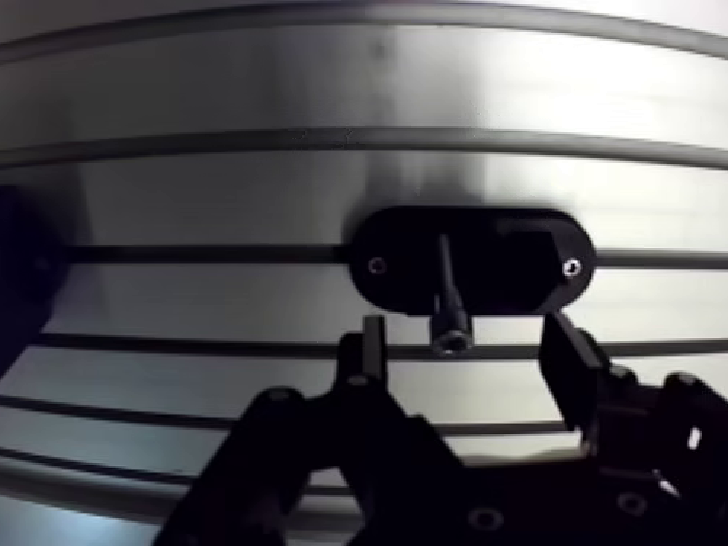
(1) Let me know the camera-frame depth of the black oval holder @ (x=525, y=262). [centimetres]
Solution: Its depth is about 22.4 cm.
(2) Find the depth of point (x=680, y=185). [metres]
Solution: About 0.214 m from the camera.
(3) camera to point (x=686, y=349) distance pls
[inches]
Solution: Point (x=686, y=349) sits about 10.1 in away.
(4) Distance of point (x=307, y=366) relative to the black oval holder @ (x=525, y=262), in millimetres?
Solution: 113 mm
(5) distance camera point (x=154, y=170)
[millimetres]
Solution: Its depth is about 222 mm.
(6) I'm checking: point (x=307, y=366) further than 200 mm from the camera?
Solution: yes
